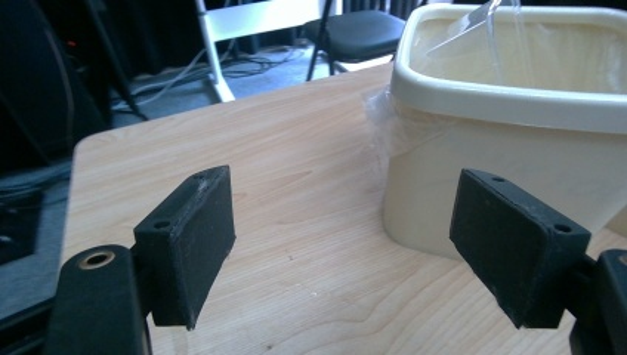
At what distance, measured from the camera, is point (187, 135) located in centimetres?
39.8

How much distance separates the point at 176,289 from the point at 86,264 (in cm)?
1.7

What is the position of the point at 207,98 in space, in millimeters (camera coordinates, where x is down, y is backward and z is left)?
(-424, -1708, 564)

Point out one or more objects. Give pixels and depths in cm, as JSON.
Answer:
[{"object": "tub", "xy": [509, 148], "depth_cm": 17.7}]

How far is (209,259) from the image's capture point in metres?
0.079

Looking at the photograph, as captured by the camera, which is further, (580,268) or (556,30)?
(556,30)

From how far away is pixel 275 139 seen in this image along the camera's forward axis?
0.384 metres

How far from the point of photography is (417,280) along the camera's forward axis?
0.243 m

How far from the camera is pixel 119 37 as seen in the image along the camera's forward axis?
1.726 metres

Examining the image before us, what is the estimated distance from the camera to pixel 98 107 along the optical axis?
1374mm

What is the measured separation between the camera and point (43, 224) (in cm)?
109.2

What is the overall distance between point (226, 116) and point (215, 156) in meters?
0.085

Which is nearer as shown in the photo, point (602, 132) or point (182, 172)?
point (602, 132)

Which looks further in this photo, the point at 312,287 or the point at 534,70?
the point at 534,70

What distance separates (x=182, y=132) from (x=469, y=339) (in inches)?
14.54

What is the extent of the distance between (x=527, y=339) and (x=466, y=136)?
0.473ft

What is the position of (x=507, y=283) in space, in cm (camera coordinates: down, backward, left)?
(2.5, -7.5, -4.6)

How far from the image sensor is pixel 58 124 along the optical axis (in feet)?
3.817
